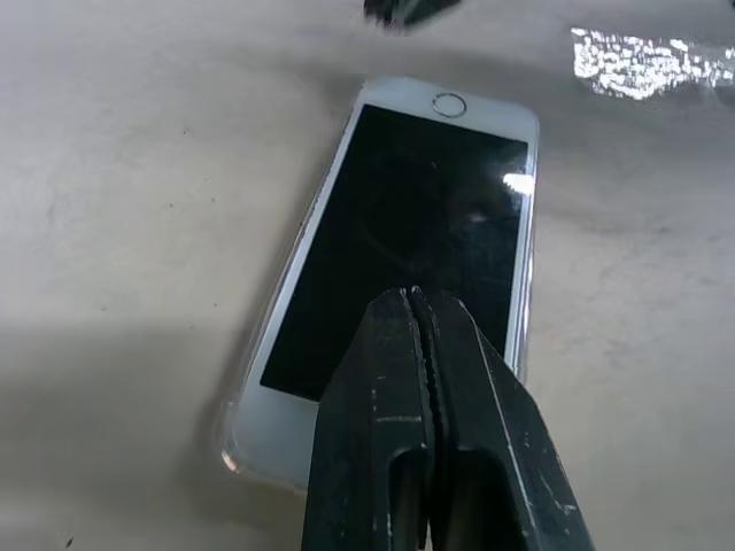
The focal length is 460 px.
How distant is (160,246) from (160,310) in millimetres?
20

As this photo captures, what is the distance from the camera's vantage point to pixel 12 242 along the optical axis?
0.117 metres

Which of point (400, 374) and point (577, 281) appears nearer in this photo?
point (400, 374)

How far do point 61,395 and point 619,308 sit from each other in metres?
0.137

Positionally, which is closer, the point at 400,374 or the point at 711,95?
the point at 400,374

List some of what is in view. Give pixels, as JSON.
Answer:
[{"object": "clear plastic phone case", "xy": [236, 442]}]

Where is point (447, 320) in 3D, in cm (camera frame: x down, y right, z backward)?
(0.7, 1.4, -7.7)

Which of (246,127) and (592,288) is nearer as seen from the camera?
(592,288)

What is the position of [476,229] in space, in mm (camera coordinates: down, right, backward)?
(-13, 30, -126)

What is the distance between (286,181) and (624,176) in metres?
0.110

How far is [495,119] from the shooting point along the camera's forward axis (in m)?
0.144

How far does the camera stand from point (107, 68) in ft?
0.516

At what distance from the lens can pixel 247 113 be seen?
0.493 ft

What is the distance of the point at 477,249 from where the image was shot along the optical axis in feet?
0.401

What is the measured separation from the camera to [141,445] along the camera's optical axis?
9.2cm

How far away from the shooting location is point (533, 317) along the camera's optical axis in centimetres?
11.7

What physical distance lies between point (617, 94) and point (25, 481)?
0.215 metres

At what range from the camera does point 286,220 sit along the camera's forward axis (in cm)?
12.7
